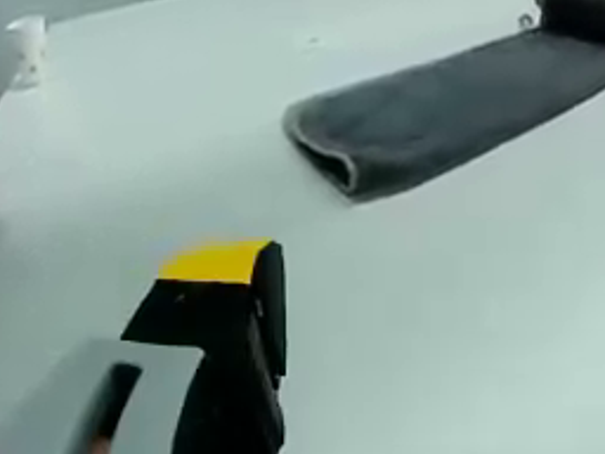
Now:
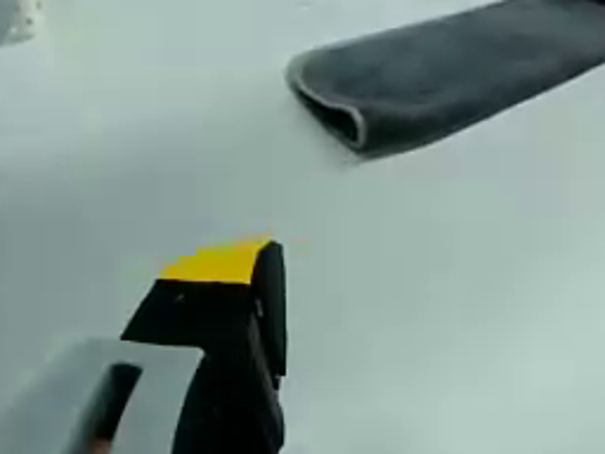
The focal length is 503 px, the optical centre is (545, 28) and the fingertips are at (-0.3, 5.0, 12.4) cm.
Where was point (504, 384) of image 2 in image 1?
[487, 406]
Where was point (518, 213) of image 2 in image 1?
[502, 249]
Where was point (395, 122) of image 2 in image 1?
[385, 167]
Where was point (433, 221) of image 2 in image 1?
[422, 258]
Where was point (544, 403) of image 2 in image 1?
[524, 420]
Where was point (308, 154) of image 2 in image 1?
[304, 199]
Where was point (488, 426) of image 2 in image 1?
[472, 444]
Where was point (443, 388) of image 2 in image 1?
[431, 413]
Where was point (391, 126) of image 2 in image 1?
[381, 171]
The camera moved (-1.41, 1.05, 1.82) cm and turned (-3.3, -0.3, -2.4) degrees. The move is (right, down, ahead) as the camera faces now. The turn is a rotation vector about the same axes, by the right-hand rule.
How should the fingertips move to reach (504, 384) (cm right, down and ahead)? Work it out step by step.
In image 1: (487, 406)
Lens distortion: too large to triangulate
Depth by eye ≈ 15.0 cm
Right of the camera ≈ -1.5 cm
Down from the camera ≈ 13.0 cm
From the fingertips = (right, down, depth) - fingertips = (-1.5, 13.0, 15.0) - (-0.3, 5.0, 12.4) = (-1.2, 8.0, 2.6) cm
Between the fingers? no
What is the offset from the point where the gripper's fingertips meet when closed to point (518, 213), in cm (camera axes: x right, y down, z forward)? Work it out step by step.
In image 1: (502, 249)
Lens distortion: too large to triangulate
Depth by eye ≈ 24.8 cm
Right of the camera ≈ -1.4 cm
Down from the camera ≈ 9.6 cm
From the fingertips = (right, down, depth) - fingertips = (-1.4, 9.6, 24.8) - (-0.3, 5.0, 12.4) = (-1.1, 4.6, 12.4) cm
Between the fingers? no
